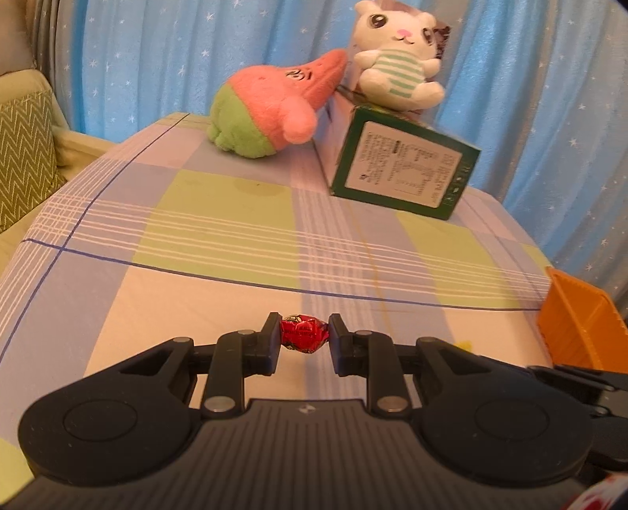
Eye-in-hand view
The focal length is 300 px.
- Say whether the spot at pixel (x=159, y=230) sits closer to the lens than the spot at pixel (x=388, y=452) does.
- no
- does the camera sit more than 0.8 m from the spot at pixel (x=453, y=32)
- no
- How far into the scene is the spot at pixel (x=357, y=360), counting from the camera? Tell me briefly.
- Looks like 0.099 m.
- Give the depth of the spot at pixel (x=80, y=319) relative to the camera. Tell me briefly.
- Around 0.161 m.
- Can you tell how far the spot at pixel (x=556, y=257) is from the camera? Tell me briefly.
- Roughly 0.788 m.
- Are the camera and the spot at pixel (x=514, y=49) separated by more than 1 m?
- no
